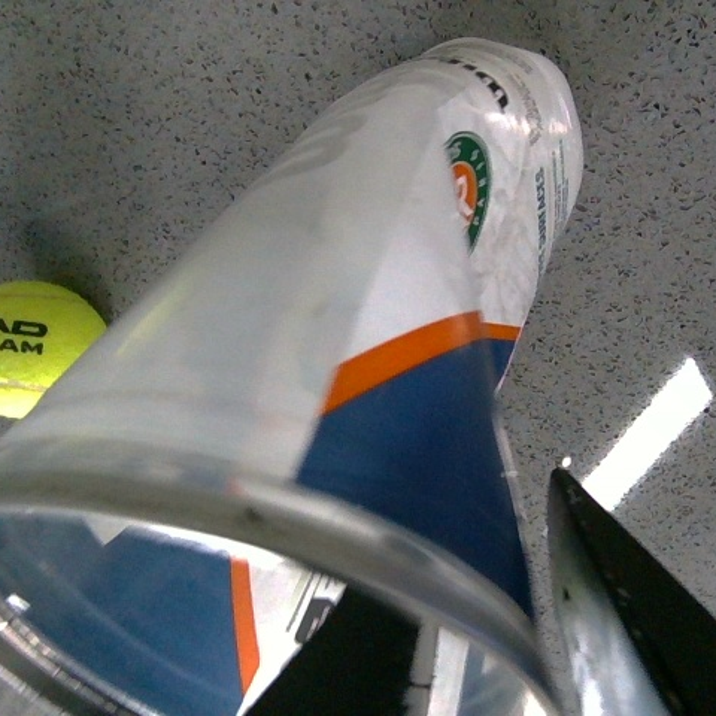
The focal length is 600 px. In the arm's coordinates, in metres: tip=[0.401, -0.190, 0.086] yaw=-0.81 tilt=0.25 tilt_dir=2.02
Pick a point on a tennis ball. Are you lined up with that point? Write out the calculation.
Tennis ball: at (23, 331)
Spot straight below the gripper: (548, 250)
Error right in the picture ≈ -0.223 m
Error up in the picture ≈ -0.041 m
Picture right, in the arm's axes = (cos(yaw), sin(yaw)) = (cos(-0.81), sin(-0.81)) = (0.689, -0.724)
Picture up, in the arm's axes = (-sin(yaw), cos(yaw)) = (0.724, 0.689)
Move = error right * picture right + error up * picture up = -0.223 * (0.689, -0.724) + (-0.041) * (0.724, 0.689) = (-0.183, 0.133) m
Goal = tip + move = (0.401, -0.190) + (-0.183, 0.133) = (0.218, -0.057) m
Length of the move = sqrt((-0.183)^2 + 0.133^2) = 0.226 m
Lined up (within 0.02 m)? 0.226 >= 0.02, so no
